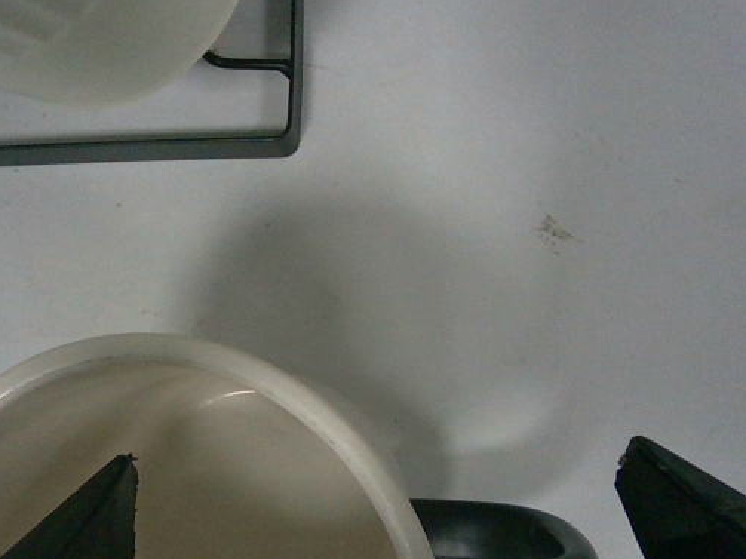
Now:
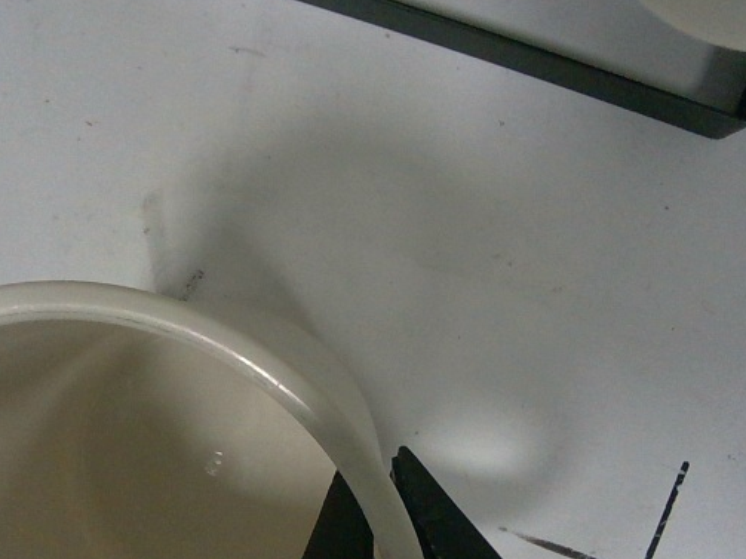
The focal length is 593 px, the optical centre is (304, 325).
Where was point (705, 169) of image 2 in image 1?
[290, 183]
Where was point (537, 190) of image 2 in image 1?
[161, 247]
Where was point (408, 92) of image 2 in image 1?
[43, 207]
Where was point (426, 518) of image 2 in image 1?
on the gripper
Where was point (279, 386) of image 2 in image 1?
moved
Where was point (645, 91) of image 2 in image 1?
[211, 141]
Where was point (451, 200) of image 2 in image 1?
[97, 279]
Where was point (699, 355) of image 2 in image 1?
[339, 337]
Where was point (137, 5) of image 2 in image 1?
out of view
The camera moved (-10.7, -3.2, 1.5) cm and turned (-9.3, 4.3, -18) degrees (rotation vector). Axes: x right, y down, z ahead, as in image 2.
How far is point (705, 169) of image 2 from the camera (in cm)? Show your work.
Match in image 1: (290, 183)
Lens distortion: small
Without the rotation = (290, 183) rotated by (9.3, -4.3, 18) degrees = (307, 73)
Disparity in x = 307 - 705 = -398 px
Pixels from centre = 307 - 304 = 3 px
Depth = (focal length * move right - pixels from centre * move ahead) / disparity = (593 * (-10.7) - 3 * 1.5) / (-398) = (-6345.1 - 4.5) / (-398) = -6349.6 / (-398) = 16.0 cm
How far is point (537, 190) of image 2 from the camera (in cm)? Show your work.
Match in image 1: (161, 247)
Lens distortion: small
Without the rotation = (161, 247) rotated by (9.3, -4.3, 18) degrees = (155, 94)
Disparity in x = 155 - 537 = -382 px
Pixels from centre = 155 - 304 = -149 px
Depth = (focal length * move right - pixels from centre * move ahead) / disparity = (593 * (-10.7) - (-149) * 1.5) / (-382) = (-6345.1 - (-223.5)) / (-382) = -6121.6 / (-382) = 16.0 cm
